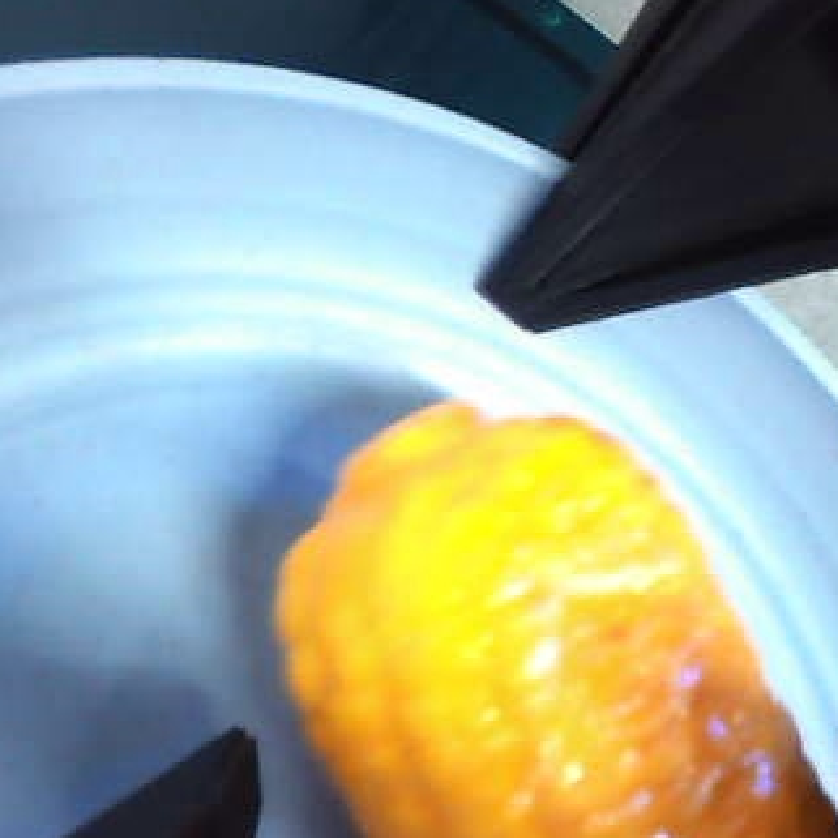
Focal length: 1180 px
Relative to the gripper, the plate at 61,327 is on the left.
According to the wrist camera, the plate at 61,327 sits relative to the claw's center line at 1.3 inches up.
The forward distance from the fingertips along the tool axis to the plate at 61,327 is 2.0 inches.
The corn at 554,742 is located 0.3 inches from the end effector's fingertips.
